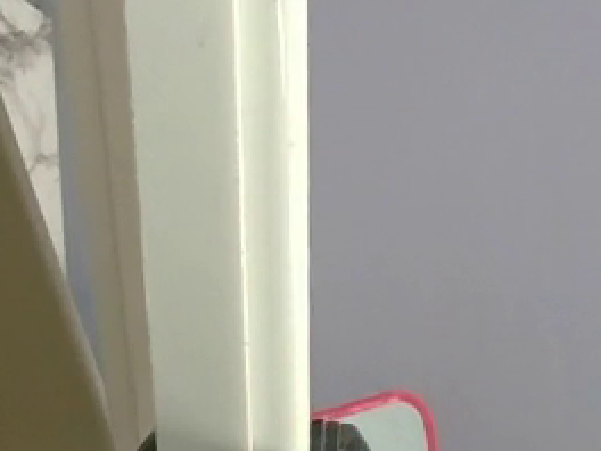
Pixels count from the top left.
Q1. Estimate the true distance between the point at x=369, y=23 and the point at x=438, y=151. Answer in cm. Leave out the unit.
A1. 10.2

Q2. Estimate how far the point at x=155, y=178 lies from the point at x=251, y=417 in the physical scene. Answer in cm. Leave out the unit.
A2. 2.5

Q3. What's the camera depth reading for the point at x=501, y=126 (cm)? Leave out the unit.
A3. 66.3

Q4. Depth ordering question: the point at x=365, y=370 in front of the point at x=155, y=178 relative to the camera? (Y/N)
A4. N

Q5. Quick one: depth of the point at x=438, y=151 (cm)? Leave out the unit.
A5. 67.0

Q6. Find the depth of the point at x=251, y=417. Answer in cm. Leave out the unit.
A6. 9.7

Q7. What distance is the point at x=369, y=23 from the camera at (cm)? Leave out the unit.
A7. 69.2

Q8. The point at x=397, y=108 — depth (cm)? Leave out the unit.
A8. 68.0

